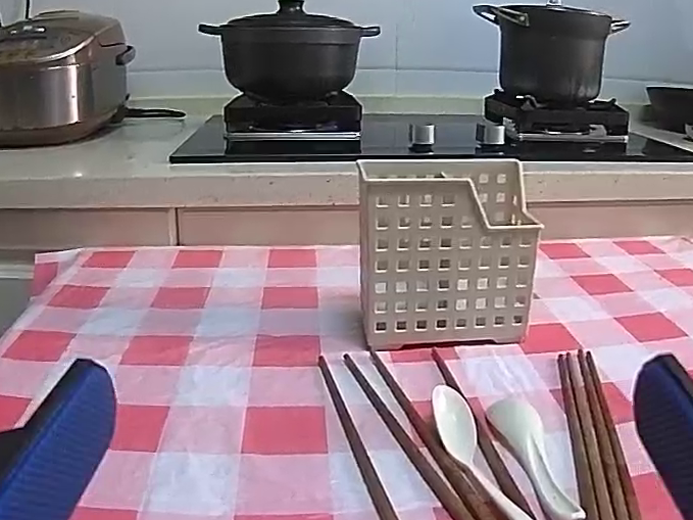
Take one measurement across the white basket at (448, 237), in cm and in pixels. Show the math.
Physical size ≈ 14.5 cm
Edges: (362, 256), (536, 253)
Size in the image = √((536 - 362)² + (256 - 253)²) = 174 px
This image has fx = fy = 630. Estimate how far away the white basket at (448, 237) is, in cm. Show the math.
Depth = focal length · physical size / size in the image = 630 · 14.5 / 174 = 52.5 cm
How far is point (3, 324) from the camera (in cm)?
76.8
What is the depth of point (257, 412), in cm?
42.4
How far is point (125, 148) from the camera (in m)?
0.90
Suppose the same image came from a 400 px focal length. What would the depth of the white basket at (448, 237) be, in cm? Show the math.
Depth = focal length · physical size / size in the image = 400 · 14.5 / 174 = 33.3 cm
